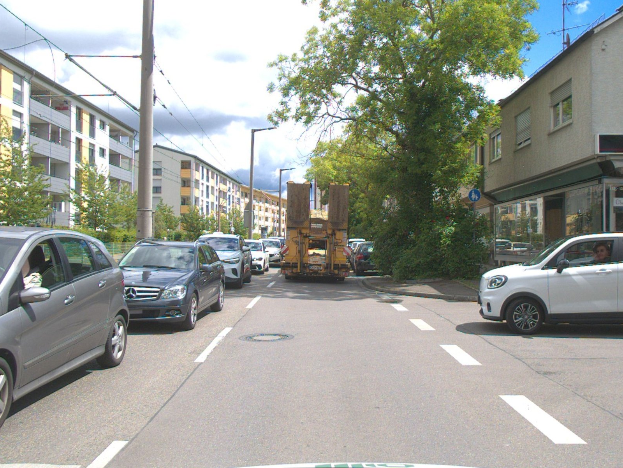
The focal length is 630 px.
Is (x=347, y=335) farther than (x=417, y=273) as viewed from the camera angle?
No

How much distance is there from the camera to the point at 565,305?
9910 millimetres

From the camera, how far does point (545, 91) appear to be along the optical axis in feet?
66.0

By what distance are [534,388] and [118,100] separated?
694 inches

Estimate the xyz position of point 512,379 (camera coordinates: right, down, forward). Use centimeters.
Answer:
(223, 153, 690)

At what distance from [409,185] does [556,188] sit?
16.8 feet

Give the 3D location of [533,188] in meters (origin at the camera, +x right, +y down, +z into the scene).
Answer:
(7.84, -1.51, 21.93)

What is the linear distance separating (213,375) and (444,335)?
4325mm

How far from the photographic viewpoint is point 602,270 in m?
9.39

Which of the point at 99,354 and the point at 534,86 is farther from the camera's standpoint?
the point at 534,86

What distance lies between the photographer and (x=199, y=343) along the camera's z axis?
969cm

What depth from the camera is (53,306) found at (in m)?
6.08

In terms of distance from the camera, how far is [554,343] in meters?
9.33

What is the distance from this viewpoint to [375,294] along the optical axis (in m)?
18.7

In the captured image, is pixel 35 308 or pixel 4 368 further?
pixel 35 308

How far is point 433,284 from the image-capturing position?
1989cm

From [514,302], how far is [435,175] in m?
10.6

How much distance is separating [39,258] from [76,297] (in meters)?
0.51

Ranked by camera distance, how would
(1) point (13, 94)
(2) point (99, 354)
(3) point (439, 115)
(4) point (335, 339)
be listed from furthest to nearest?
(1) point (13, 94) > (3) point (439, 115) > (4) point (335, 339) > (2) point (99, 354)

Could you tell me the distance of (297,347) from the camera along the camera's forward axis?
30.3 ft

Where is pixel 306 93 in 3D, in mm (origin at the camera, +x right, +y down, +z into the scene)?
(-173, -4970, 23357)

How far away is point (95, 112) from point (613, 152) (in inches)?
2222

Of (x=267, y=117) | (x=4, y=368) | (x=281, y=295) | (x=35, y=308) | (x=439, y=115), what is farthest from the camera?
(x=267, y=117)
